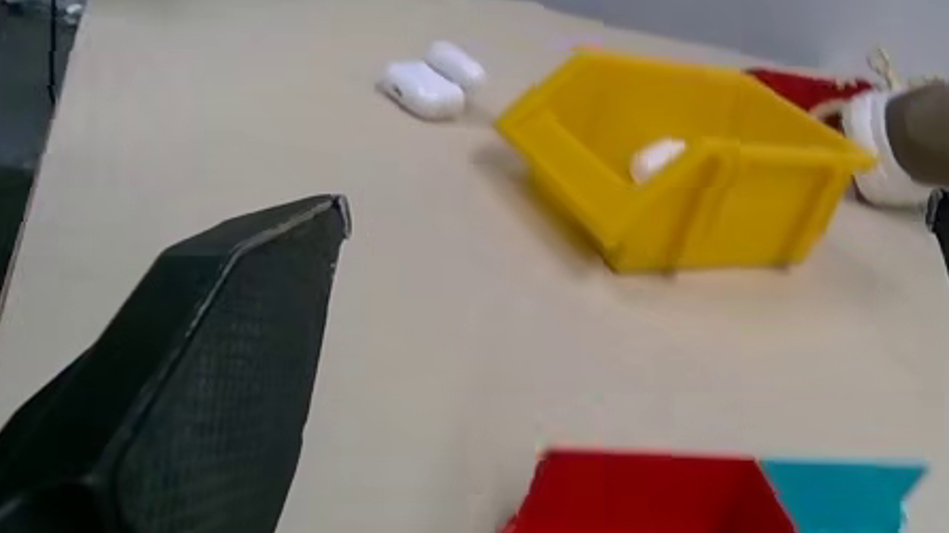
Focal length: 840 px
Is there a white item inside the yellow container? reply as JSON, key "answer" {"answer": "yes"}
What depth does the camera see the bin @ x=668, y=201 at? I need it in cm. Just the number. 41.4
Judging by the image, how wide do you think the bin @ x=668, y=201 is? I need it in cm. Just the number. 18.9
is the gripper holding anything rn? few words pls Nothing, it's empty
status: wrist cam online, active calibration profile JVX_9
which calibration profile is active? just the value JVX_9
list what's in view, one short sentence A yellow bin with a white item in it, two small white objects, a red container, a teal piece, a red item at the back, part of a white and brown object, and black gripper fingers on a pale tabletop.
